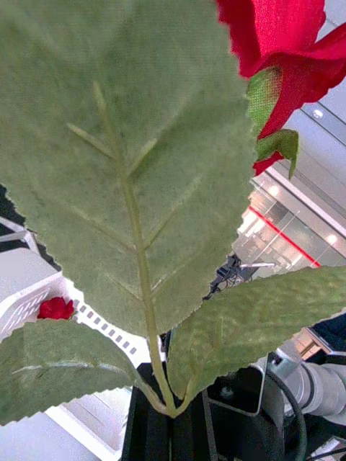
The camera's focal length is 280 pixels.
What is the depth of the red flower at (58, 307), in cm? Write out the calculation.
Physical size: about 8.1 cm
Edges: (40, 306), (73, 309)
Size in the image = sqrt((73 - 40)^2 + (309 - 306)^2) = 33 px
Depth = focal length * physical size / size in the image = 280 * 8.1 / 33 = 68.7 cm
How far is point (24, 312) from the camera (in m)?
0.630
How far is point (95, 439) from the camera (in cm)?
50.9
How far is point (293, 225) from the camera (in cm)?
532.3
